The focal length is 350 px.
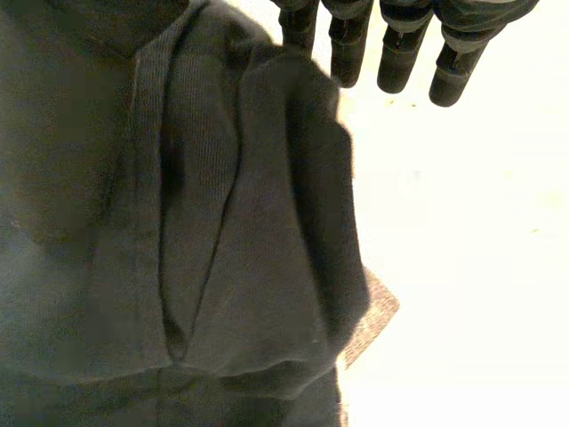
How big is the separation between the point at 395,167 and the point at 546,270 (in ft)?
0.973

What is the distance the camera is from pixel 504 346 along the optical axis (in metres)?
0.603

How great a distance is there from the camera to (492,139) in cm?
56.5

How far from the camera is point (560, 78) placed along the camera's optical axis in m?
0.509

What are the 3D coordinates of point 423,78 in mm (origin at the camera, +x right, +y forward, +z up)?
(243, 594, 225)

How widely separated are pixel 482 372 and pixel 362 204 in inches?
14.43

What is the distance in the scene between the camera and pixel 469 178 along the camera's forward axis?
1.946ft

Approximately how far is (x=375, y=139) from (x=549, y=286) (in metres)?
0.380

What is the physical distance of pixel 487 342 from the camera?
614 millimetres

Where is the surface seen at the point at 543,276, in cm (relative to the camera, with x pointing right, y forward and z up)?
(43.2, 57.1, -10.8)

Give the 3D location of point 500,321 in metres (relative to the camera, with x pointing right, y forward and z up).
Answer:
(0.376, 0.597, -0.191)

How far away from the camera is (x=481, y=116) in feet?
1.857

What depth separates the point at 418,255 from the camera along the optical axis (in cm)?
65.7

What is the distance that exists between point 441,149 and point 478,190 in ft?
0.305

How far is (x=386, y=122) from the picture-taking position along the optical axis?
0.639 meters

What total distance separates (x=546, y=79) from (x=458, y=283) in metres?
0.354

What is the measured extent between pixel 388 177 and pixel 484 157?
6.25 inches

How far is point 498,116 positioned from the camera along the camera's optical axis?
555mm

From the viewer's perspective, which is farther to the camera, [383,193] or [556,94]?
[383,193]

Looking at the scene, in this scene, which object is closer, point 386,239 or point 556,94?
point 556,94
